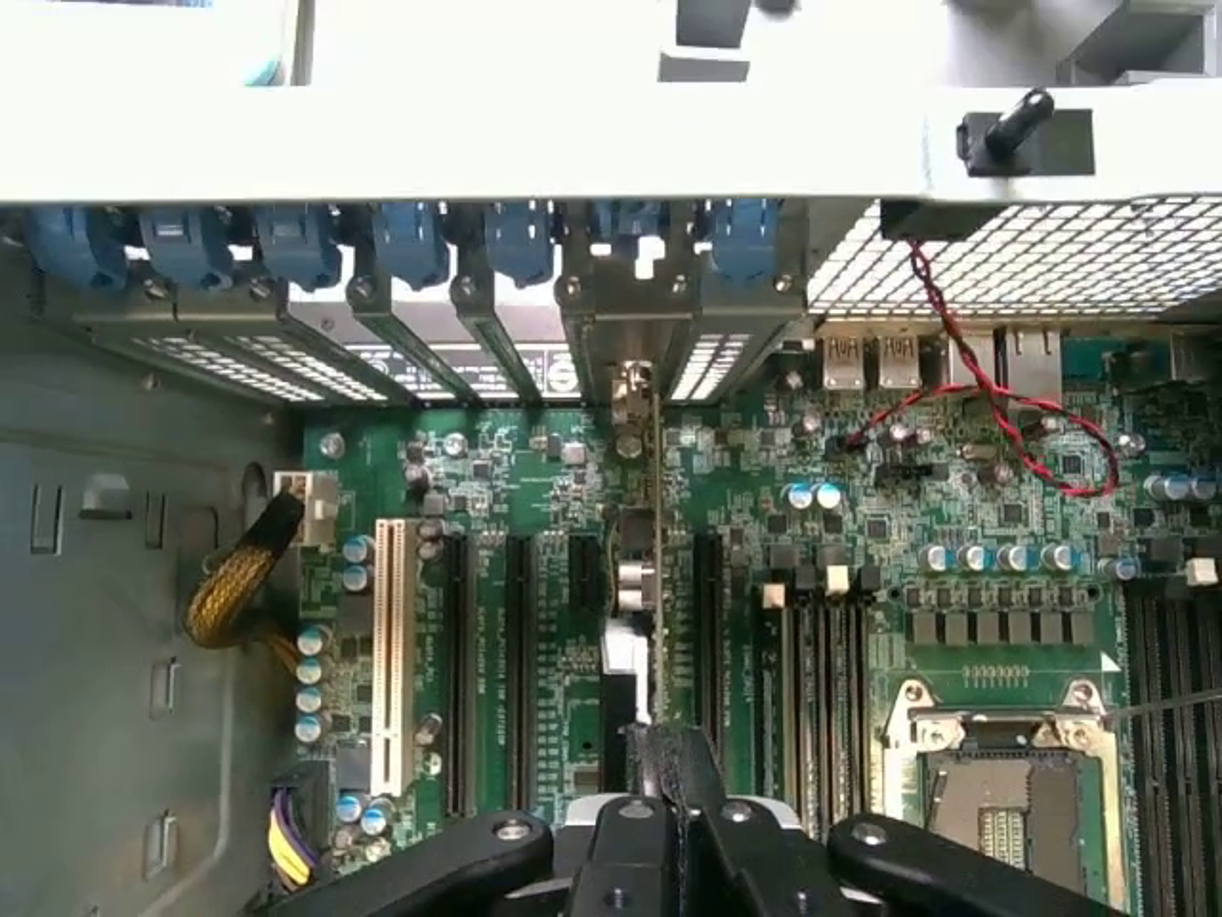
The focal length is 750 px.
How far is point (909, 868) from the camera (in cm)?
9.1
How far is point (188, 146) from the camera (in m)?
0.106
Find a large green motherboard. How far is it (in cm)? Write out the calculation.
Location: (909, 688)
Edges: (303, 586), (1124, 628)
Size in pixels = sqrt((1124 - 303)^2 + (628 - 586)^2) = 822 px
Actual size: about 27.5 cm
Depth = focal length * actual size / size in pixels = 750 * 27.5 / 822 = 25.1 cm
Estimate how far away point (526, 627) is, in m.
0.248
